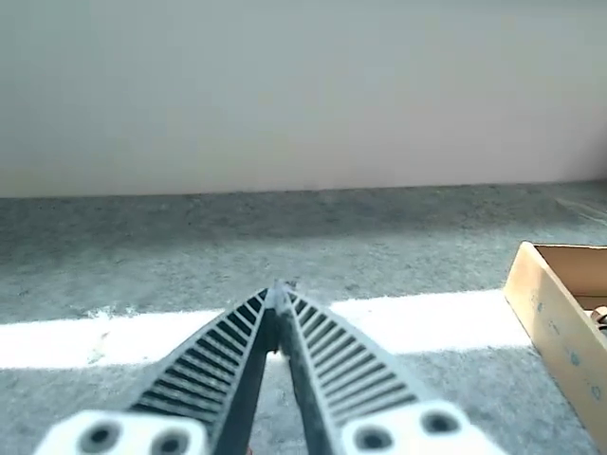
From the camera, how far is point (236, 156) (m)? Around 0.461m.
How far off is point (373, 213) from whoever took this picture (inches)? Around 17.8in.
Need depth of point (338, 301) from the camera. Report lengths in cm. Around 33.0cm.
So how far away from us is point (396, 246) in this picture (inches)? Around 15.8in.
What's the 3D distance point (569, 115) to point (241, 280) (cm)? Around 43.2cm.
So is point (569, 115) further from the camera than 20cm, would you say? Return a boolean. True
